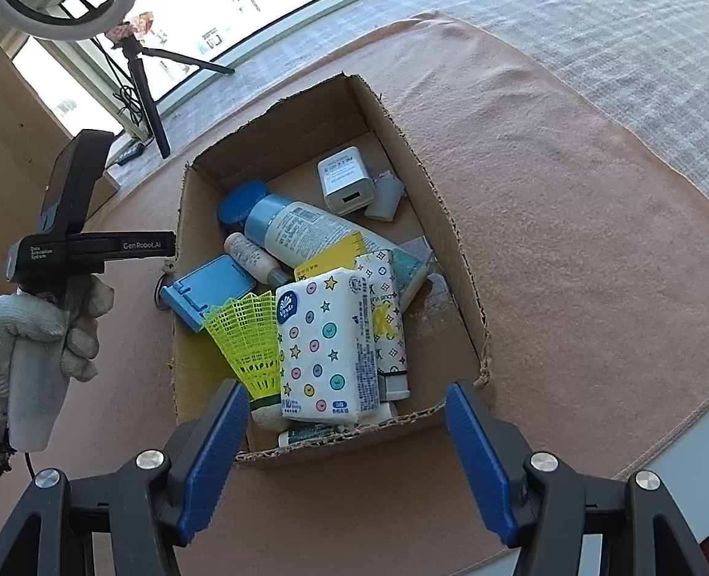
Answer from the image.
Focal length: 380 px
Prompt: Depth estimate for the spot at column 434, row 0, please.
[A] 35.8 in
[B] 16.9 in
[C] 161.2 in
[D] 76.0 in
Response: [B]

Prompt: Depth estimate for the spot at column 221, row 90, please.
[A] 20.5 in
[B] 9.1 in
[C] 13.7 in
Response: [A]

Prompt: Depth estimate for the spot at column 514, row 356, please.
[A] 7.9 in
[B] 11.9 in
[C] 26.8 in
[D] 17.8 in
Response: [A]

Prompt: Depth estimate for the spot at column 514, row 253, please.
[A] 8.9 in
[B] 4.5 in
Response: [A]

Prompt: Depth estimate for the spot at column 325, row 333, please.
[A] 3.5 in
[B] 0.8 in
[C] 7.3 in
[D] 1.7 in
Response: [C]

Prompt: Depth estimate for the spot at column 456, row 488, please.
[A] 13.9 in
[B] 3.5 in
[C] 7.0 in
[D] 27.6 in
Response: [C]

